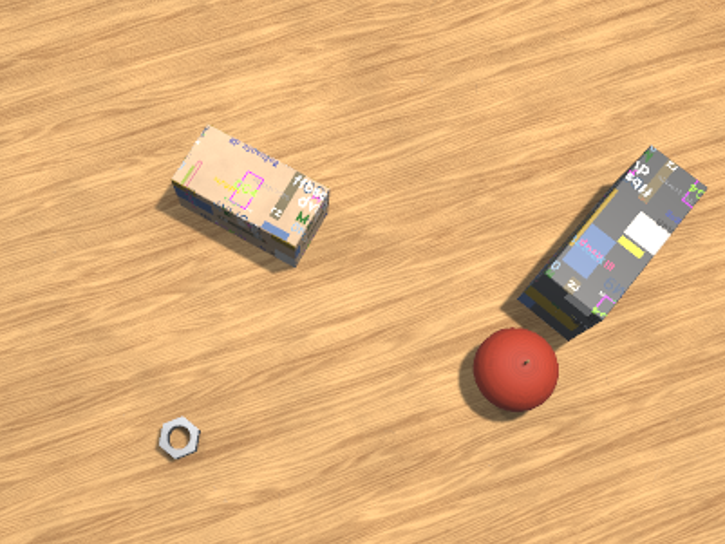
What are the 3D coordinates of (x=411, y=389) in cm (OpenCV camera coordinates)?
(4.5, 10.8, 78.3)

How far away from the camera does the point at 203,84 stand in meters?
0.85

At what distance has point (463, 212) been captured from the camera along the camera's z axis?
0.83 meters

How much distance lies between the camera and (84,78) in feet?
2.77

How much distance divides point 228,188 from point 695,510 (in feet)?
1.66

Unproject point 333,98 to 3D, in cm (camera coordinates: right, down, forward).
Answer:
(-3.0, -17.9, 85.7)

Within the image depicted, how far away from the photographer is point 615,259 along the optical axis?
0.73 m

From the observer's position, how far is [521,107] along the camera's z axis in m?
0.87

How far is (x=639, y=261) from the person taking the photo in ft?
2.40

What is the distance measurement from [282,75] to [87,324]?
32.0 cm

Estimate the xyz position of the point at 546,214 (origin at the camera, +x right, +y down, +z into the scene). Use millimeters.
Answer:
(182, -58, 839)

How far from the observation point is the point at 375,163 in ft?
2.76

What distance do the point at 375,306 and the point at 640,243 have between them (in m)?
0.24

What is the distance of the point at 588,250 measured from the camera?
731 millimetres

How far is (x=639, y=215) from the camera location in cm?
74.3

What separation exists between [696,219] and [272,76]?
45.1 cm
